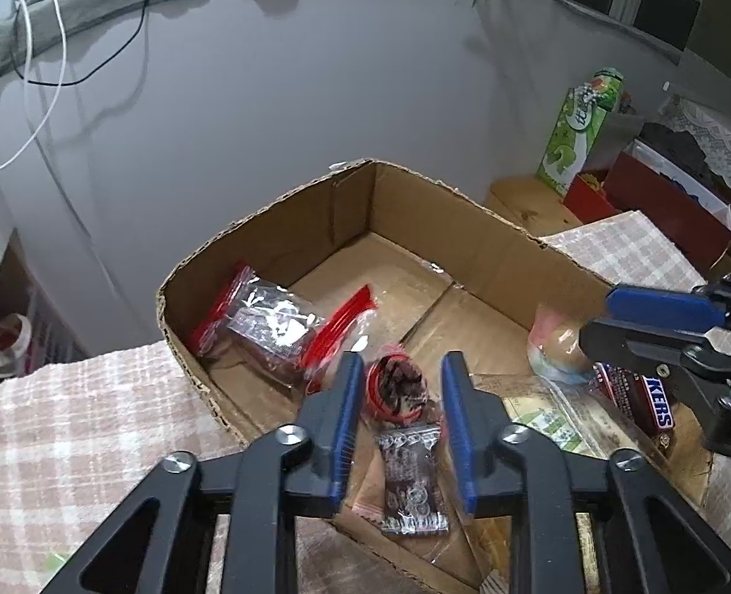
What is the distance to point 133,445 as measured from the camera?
160mm

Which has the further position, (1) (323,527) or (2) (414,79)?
(2) (414,79)

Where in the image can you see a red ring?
(404, 410)

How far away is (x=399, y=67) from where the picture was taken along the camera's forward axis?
494 mm

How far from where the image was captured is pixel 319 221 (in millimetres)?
224

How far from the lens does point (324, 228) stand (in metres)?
0.23

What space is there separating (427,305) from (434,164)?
516 millimetres

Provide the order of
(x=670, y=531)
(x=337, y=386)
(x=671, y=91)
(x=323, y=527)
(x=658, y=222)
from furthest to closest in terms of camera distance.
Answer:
1. (x=671, y=91)
2. (x=658, y=222)
3. (x=323, y=527)
4. (x=337, y=386)
5. (x=670, y=531)

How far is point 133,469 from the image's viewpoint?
0.15m

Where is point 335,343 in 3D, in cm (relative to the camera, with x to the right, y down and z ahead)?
(-1.3, 2.1, 16.5)

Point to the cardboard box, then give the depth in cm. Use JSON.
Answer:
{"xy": [281, 220], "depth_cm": 19.8}

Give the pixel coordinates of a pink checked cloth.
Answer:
(28,447)

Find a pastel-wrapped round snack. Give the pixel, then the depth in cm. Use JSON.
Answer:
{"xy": [555, 352], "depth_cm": 16.1}

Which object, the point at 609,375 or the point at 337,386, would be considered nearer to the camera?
the point at 337,386

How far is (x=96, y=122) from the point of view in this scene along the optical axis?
380mm

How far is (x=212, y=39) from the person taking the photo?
36.9cm

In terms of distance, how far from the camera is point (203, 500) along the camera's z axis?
66 millimetres

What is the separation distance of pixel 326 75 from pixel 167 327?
1.514 ft

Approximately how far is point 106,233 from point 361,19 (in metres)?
0.51

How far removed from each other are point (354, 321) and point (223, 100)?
42.8 centimetres

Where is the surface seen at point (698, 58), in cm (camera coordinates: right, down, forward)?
(88.5, -63.0, 56.1)
